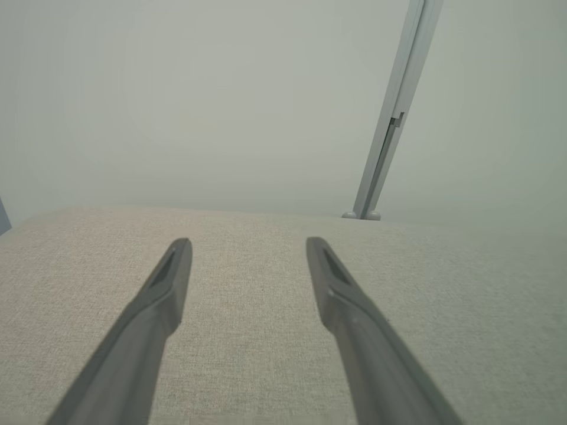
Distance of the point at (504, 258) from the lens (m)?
0.434 meters
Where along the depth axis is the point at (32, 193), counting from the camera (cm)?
68.5 centimeters
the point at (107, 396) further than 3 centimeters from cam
Yes
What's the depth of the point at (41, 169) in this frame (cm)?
65.6 centimeters
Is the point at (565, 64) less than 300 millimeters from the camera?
No
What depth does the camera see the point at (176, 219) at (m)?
0.417 meters
